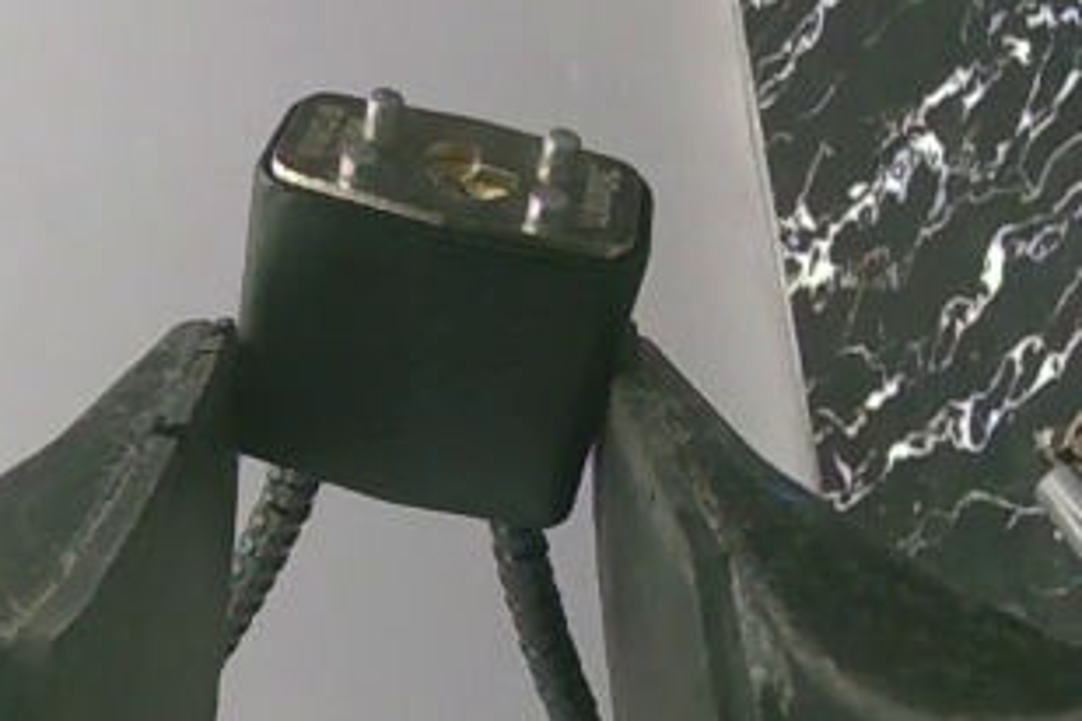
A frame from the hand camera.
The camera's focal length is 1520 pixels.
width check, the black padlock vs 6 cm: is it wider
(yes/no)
no

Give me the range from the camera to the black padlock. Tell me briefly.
12.4 cm, roughly.

